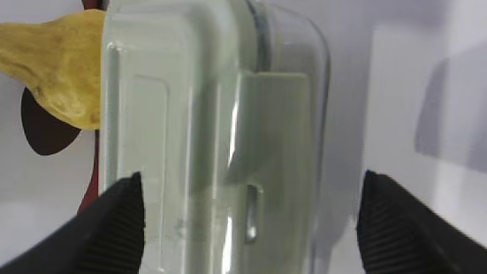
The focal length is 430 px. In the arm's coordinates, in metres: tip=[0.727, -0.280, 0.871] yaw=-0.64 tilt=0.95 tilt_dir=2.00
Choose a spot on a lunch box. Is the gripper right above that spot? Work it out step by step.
Lunch box: pixel (216, 155)
Spot straight below the gripper: (273, 198)
Offset right in the picture ≈ -0.013 m
Offset up in the picture ≈ 0.012 m
Picture right, in the arm's axes = (cos(yaw), sin(yaw)) = (cos(-0.64), sin(-0.64)) = (0.802, -0.597)
Picture up, in the arm's axes = (-sin(yaw), cos(yaw)) = (0.597, 0.802)
Move = offset right × picture right + offset up × picture up = -0.013 × (0.802, -0.597) + 0.012 × (0.597, 0.802) = (-0.003, 0.017) m
Goal = tip + move = (0.727, -0.280) + (-0.003, 0.017) = (0.724, -0.263) m
Distance to move = √((-0.003)² + 0.017²) = 0.017 m
Lined up (within 0.02 m)? 0.017 < 0.02, so yes
